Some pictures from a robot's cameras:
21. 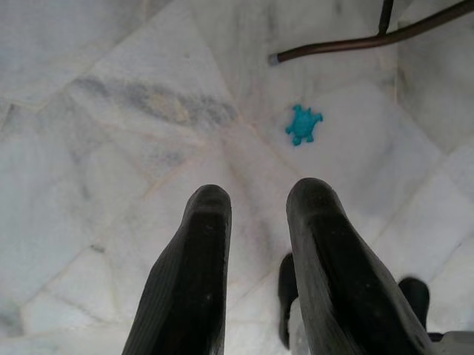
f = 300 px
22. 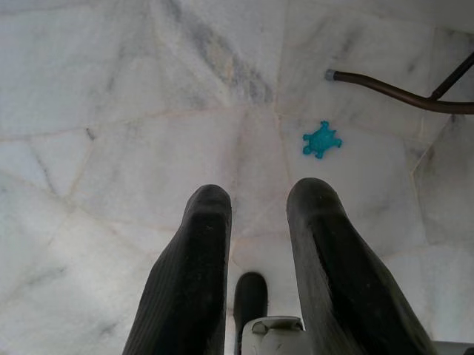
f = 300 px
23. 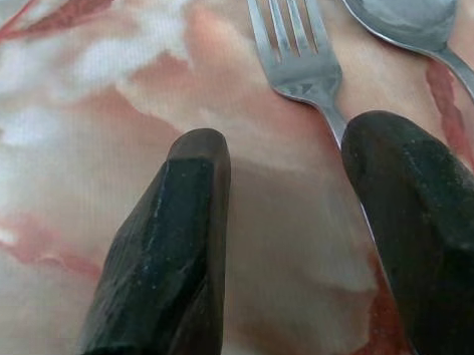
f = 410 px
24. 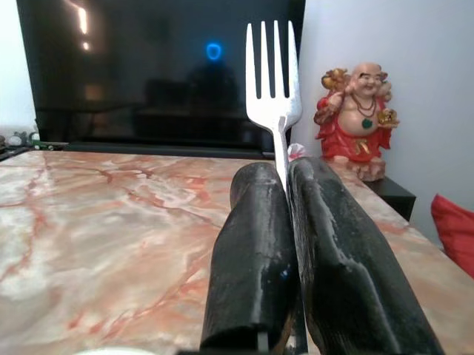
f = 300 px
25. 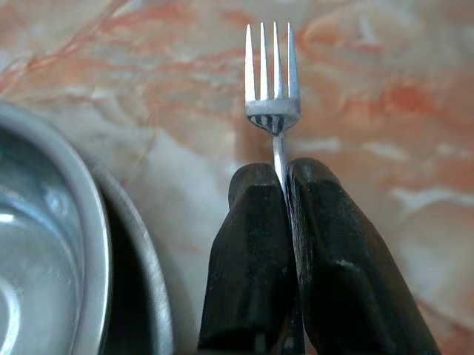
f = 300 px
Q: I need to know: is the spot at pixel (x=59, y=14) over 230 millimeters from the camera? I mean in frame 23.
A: no
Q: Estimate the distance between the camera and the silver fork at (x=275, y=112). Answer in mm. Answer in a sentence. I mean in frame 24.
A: That's 119 millimeters.
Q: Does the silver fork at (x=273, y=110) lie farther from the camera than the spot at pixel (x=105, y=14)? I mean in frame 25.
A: no
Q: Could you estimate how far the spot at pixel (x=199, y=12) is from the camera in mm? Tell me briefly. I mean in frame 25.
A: Looks like 216 millimeters.
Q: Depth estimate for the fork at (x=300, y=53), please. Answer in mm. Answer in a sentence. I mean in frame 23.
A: It's 121 millimeters away.
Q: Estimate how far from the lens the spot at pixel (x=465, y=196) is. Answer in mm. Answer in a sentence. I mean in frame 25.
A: It's about 136 millimeters away.
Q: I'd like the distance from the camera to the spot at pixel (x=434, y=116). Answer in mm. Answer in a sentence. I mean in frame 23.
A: It's about 111 millimeters away.
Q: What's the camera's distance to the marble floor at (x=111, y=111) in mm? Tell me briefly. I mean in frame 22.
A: 690 millimeters, roughly.
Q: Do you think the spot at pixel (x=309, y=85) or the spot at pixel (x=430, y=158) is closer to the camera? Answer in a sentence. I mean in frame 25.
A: The closer one is the spot at pixel (x=430, y=158).
